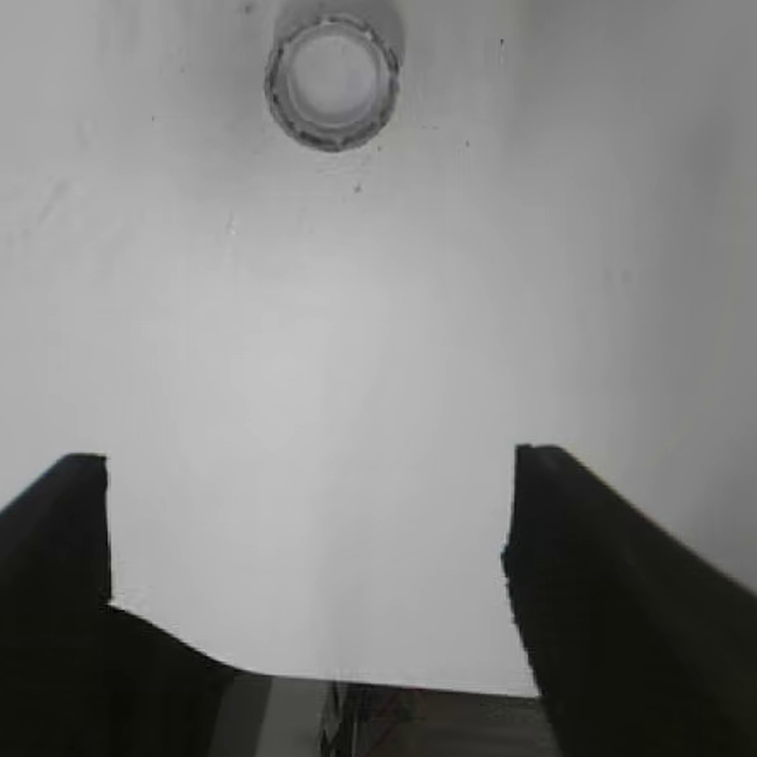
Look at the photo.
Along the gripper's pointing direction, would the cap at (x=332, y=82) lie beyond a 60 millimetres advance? yes
